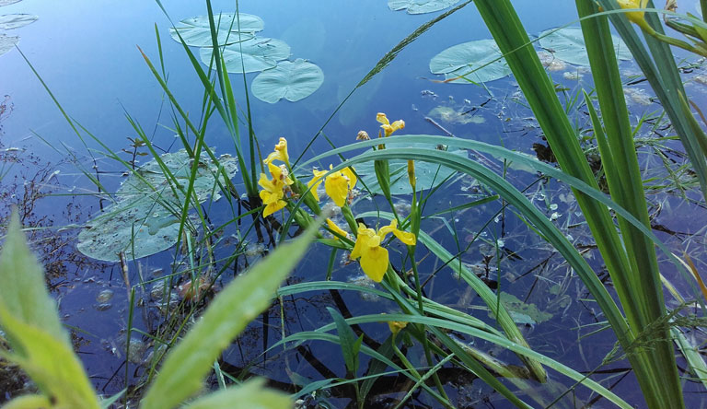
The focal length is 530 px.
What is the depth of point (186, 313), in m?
0.79
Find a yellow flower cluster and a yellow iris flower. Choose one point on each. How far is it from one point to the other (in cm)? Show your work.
Yellow flower cluster: at (277, 181), depth ≈ 61.9 cm
Yellow iris flower: at (375, 249), depth ≈ 59.5 cm
Gap across the image ≈ 13.8 cm
Depth gap = 61.9 - 59.5 = 2.4 cm
Straight-line distance = √(gap across the image² + depth gap²) = √(13.8² + 2.4²) = 14.0 cm
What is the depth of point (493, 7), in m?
0.48
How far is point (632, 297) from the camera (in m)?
0.54
